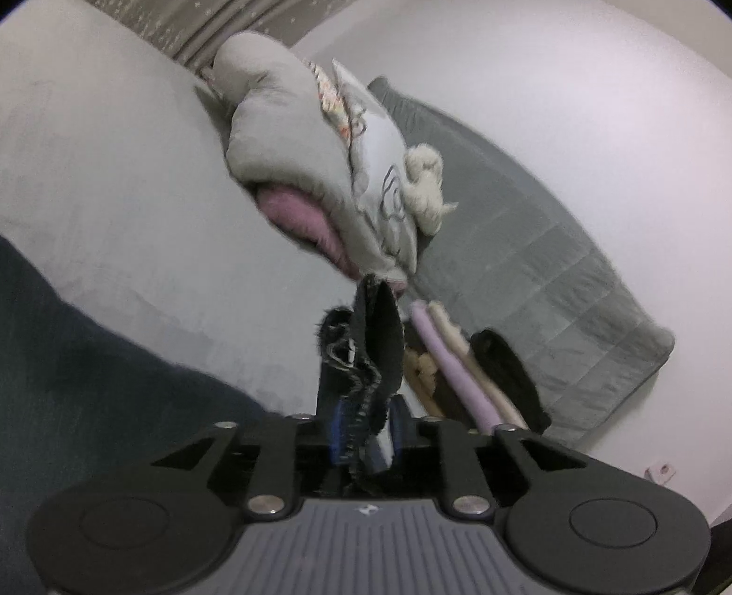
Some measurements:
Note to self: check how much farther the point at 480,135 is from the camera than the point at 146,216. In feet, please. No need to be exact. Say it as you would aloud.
three feet
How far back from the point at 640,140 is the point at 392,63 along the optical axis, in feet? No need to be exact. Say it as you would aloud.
three feet
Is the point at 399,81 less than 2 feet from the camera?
no
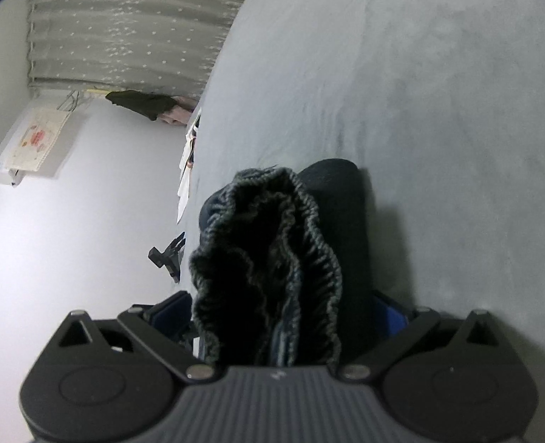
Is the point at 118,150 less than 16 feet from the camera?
yes
